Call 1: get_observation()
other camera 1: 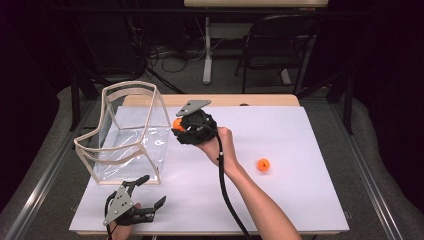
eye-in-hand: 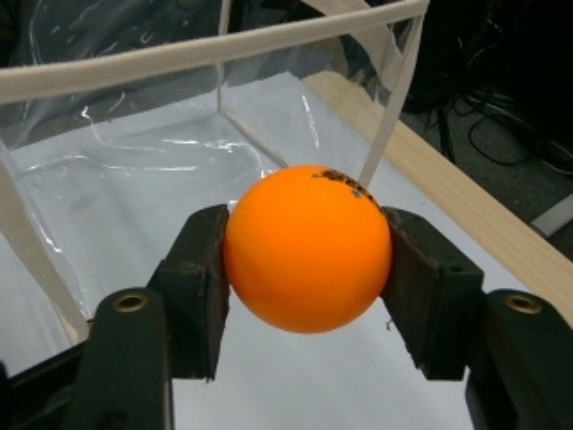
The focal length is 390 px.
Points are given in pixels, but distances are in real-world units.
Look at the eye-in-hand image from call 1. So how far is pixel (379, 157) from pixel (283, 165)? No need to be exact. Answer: roughly 13 cm
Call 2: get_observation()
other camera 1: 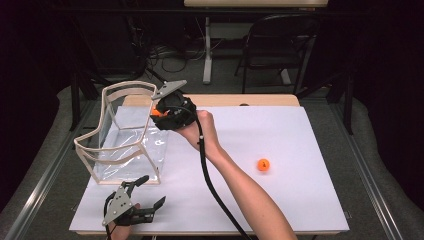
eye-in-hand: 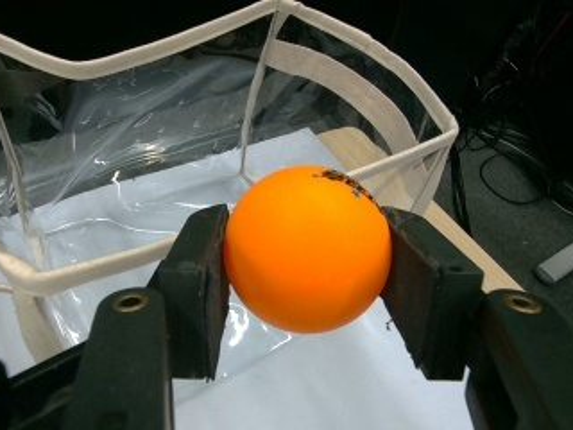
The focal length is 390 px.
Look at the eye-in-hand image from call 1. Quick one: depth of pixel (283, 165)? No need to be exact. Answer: roughly 41 cm
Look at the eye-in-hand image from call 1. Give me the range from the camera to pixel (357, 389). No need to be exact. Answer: roughly 29 cm
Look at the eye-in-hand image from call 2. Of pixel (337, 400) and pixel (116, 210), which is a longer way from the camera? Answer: pixel (116, 210)
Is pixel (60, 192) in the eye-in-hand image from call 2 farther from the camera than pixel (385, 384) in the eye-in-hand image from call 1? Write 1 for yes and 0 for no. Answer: 1
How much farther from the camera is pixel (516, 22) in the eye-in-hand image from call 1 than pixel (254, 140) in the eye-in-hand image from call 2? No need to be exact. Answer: 113 cm
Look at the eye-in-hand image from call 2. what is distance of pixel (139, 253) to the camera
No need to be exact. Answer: roughly 13 cm
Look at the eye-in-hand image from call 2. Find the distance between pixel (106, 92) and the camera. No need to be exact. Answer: roughly 26 cm
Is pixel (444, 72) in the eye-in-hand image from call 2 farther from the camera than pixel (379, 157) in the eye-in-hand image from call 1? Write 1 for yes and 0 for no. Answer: 1
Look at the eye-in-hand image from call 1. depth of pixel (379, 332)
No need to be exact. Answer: roughly 32 cm
